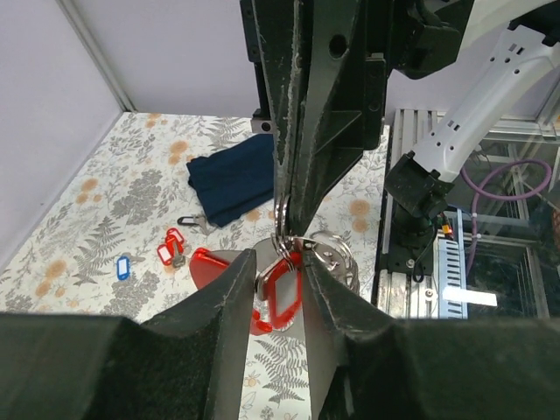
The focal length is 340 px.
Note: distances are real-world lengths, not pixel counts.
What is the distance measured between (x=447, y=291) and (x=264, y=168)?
40.2 cm

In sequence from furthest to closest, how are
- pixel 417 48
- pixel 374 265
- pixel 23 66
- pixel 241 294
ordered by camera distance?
pixel 23 66 → pixel 374 265 → pixel 417 48 → pixel 241 294

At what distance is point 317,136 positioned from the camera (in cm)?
14.5

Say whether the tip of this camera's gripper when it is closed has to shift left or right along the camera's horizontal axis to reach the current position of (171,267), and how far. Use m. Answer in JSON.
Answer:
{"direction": "left", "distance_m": 0.198}

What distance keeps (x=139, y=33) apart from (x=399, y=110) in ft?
2.057

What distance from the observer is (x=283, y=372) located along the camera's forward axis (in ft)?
1.604

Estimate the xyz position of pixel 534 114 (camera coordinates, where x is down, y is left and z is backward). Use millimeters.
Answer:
(-210, -528, -703)

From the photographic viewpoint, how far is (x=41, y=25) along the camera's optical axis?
714 millimetres

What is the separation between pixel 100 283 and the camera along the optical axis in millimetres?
619

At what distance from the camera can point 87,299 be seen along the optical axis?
603 mm

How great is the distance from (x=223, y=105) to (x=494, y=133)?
635 millimetres

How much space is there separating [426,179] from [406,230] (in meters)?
0.124

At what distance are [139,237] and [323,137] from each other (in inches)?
23.53

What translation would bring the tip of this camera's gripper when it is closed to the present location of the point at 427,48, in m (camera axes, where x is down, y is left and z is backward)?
(-0.142, -0.112, -0.102)

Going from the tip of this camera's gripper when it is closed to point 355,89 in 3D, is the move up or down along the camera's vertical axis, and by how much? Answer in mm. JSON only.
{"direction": "up", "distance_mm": 81}

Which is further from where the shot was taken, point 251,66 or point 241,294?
point 251,66

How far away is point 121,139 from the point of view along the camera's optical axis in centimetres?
86.3

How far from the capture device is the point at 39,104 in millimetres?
729

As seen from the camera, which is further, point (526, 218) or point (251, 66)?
point (251, 66)

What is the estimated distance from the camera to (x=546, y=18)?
14.73 inches

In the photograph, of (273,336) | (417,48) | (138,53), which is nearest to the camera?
(417,48)

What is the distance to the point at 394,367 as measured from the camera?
0.036m

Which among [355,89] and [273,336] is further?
[273,336]

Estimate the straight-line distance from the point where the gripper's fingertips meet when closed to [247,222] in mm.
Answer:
509

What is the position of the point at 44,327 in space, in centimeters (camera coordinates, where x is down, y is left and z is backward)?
(1.2, 2.4, -3.4)

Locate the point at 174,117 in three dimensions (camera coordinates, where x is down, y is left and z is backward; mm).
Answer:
(-253, 280, -885)

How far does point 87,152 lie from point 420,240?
0.797 metres
